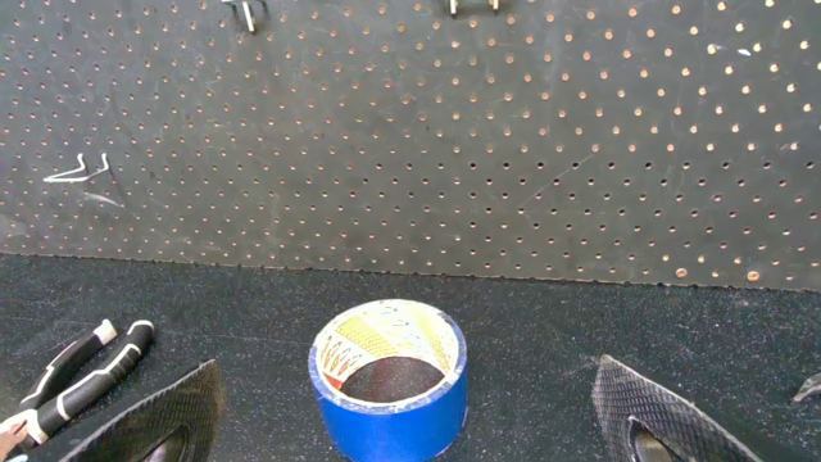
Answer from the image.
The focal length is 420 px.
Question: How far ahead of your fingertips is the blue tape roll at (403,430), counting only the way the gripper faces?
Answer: 0.067 m

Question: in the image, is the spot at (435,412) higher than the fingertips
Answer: no

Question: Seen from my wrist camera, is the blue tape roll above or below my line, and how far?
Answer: down: 0.114 m

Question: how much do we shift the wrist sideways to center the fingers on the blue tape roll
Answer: left: 0.004 m

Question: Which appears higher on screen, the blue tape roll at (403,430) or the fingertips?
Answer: the fingertips

